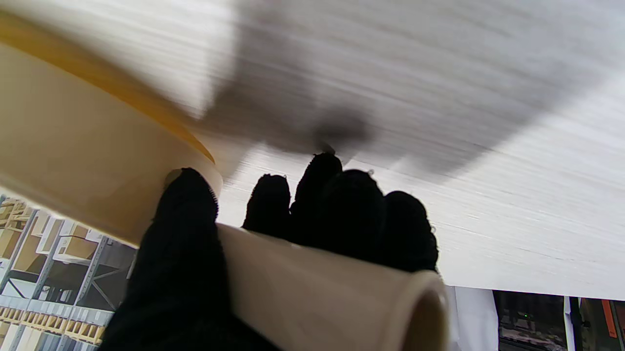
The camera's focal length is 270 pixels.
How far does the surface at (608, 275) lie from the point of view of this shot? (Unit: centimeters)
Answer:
22.8 cm
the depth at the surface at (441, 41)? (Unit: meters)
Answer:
0.062 m
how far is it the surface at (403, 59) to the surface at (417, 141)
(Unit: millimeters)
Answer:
41 mm
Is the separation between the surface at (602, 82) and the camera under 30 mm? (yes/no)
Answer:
no
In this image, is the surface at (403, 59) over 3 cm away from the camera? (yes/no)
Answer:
yes
